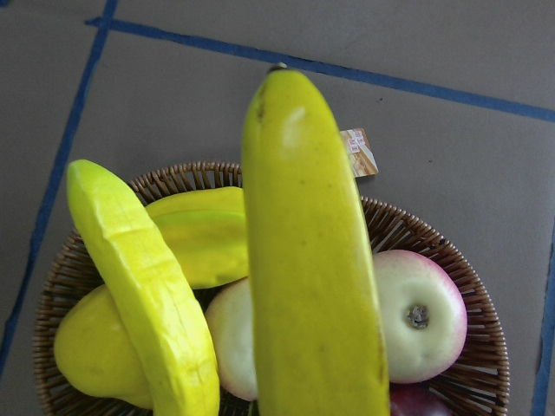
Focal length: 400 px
Operator: Is the separation between the spot at pixel (14, 37) and the camera under 100 mm?
Robot: No
Operator: Next, the distance between the spot at pixel (500, 310) and the spot at pixel (155, 360).
Robot: Approximately 257 mm
Operator: Is the camera more than 700 mm away from the spot at pixel (408, 113)?
Robot: No
Operator: need distance the spot at pixel (349, 70) to the spot at pixel (408, 113)
Robot: Approximately 62 mm
Operator: Find the depth of the spot at pixel (155, 360).
Robot: Approximately 197 mm
